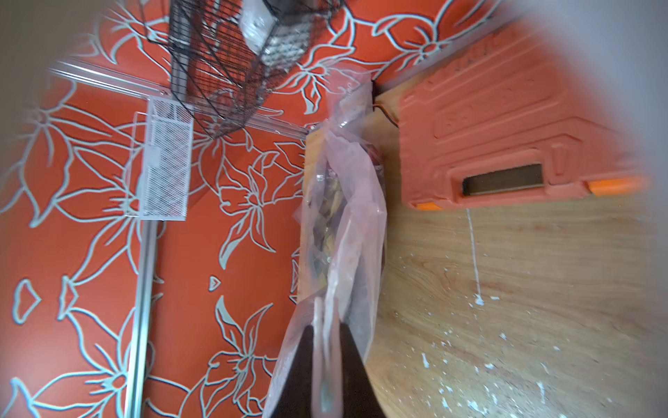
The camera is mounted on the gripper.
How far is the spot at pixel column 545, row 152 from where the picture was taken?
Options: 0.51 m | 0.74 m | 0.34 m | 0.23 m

0.23 m

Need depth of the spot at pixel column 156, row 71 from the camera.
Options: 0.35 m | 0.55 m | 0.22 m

0.55 m

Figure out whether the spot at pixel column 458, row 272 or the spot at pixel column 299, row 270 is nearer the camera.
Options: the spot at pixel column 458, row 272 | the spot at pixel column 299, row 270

the spot at pixel column 458, row 272

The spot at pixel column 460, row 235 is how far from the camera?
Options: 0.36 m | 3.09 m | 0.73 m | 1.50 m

0.36 m

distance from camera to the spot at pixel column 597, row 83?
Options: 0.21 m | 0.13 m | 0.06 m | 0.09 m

0.21 m

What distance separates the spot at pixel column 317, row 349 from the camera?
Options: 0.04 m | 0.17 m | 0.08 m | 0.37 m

0.08 m

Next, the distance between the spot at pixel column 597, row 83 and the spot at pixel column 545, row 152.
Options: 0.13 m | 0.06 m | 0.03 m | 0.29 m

0.06 m

